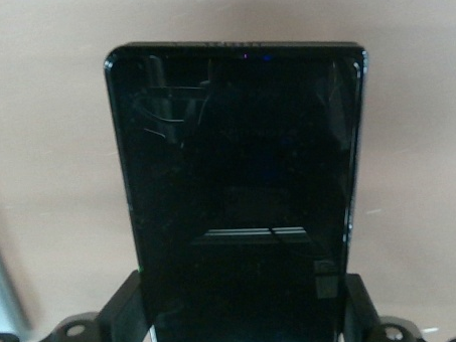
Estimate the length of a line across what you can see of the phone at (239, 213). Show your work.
Physical size: about 7.1 cm
Opposite edges: (130, 214), (351, 213)
Size in pixels = sqrt((351 - 130)^2 + (214 - 213)^2) = 221 px
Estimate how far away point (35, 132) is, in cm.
19.6
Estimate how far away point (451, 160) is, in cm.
19.1
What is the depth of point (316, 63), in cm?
10.5
